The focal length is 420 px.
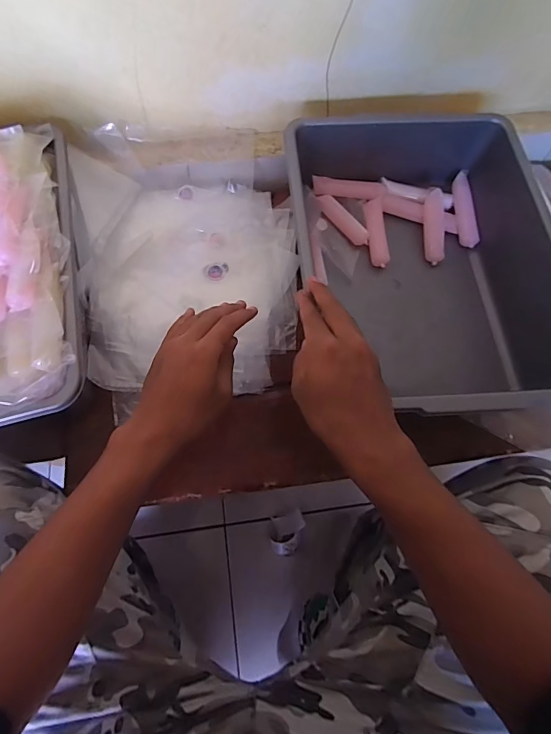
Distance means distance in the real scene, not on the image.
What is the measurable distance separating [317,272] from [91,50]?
39.4 centimetres

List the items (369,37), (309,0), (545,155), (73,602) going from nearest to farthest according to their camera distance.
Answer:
(73,602), (309,0), (369,37), (545,155)

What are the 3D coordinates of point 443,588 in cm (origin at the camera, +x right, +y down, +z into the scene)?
(13.3, 17.2, 37.8)

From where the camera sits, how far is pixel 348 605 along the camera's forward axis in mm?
528

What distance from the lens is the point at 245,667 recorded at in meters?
0.725

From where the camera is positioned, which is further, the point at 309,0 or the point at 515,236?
the point at 515,236

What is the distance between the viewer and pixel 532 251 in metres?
0.524

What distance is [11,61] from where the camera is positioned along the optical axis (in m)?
0.432

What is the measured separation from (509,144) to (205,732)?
737 millimetres

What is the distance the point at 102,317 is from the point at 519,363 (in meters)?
0.534

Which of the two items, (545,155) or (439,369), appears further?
(545,155)

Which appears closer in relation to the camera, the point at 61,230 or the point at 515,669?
the point at 515,669

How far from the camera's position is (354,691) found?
1.527ft

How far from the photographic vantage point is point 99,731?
404 mm

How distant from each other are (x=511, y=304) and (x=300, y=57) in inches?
16.68

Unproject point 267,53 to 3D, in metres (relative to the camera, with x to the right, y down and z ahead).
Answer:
(-0.010, -0.403, 0.484)

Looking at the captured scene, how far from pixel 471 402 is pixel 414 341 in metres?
0.158

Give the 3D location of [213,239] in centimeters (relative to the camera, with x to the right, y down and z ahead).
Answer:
(-9.0, -18.6, 57.4)

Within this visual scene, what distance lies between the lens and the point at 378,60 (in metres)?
0.516

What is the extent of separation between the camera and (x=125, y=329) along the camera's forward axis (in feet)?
1.763

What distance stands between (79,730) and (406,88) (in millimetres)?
804

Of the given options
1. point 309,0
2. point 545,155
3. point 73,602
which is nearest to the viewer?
point 73,602

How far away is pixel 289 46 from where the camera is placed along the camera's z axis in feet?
1.576
